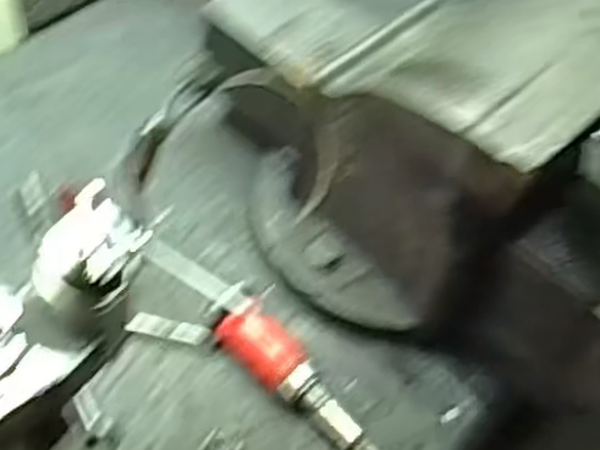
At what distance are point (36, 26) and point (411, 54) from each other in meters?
0.470

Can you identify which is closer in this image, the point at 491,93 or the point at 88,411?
the point at 491,93

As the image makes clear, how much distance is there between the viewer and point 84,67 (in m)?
0.877

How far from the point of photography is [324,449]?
679 mm

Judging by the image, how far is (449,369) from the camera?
0.736 metres

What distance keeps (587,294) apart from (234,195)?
1.120 ft

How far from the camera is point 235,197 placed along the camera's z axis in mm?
822

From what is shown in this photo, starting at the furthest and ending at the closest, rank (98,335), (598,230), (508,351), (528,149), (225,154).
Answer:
(225,154) → (508,351) → (598,230) → (528,149) → (98,335)

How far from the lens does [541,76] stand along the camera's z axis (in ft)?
1.872

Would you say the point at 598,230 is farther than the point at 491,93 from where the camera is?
Yes

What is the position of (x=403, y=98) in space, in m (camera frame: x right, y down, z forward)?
(0.067, -0.083, 0.573)

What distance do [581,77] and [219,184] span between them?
0.371 m

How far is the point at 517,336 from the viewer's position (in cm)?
71.1

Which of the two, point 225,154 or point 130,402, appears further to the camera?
point 225,154

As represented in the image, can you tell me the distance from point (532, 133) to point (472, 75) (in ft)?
0.230

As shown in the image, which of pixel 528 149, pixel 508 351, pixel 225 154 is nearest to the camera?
pixel 528 149

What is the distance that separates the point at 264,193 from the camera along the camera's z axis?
780 millimetres

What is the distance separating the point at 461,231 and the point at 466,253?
0.025 m

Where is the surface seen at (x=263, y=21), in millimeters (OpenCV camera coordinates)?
(-33, -175, 737)

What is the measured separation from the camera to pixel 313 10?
76.9 cm

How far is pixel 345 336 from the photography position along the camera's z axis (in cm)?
74.2

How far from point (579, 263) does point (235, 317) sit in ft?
0.849

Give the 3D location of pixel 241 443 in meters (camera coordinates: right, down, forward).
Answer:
(-0.047, 0.169, 0.670)
